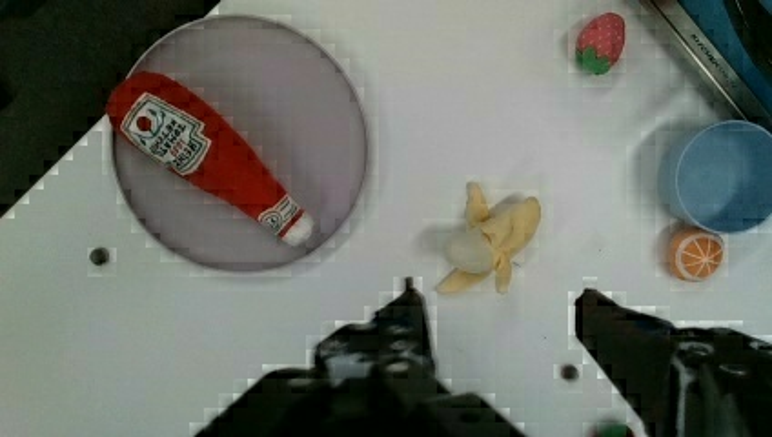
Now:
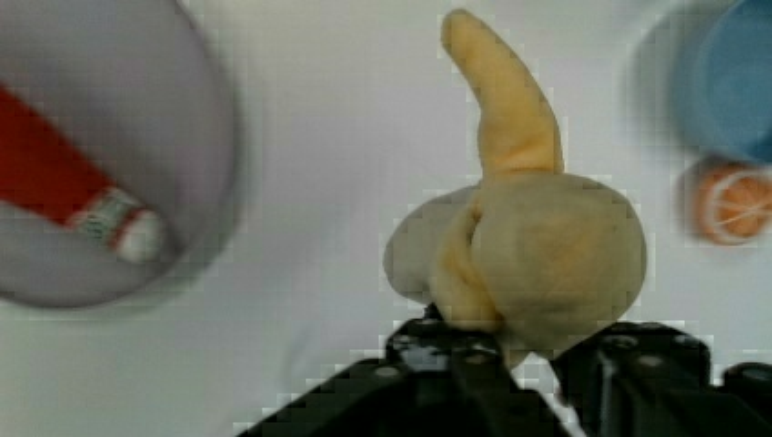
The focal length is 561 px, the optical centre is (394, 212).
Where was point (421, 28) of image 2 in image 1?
[319, 28]
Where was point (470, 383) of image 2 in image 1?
on the gripper
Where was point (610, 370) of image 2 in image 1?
on the gripper
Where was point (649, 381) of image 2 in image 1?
on the gripper
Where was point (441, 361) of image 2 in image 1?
on the gripper
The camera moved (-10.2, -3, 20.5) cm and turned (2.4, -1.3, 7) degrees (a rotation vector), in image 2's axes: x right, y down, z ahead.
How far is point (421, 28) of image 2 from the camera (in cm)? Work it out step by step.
In image 1: (319, 28)
Lens distortion: small
Without the rotation = (319, 28) rotated by (-2.4, 1.3, -7) degrees = (313, 64)
Disparity in x = 313 - 421 = -108 px
Pixels from centre = 313 - 394 = -81 px
Depth = (focal length * move right - pixels from centre * move ahead) / disparity = (561 * (-10.2) - (-81) * 20.5) / (-108) = (-5722.2 - (-1660.5)) / (-108) = -4061.7 / (-108) = 37.6 cm
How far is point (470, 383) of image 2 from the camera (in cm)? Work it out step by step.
In image 1: it moves with the camera, so can't triangulate
Estimated depth ~ 10.1 cm
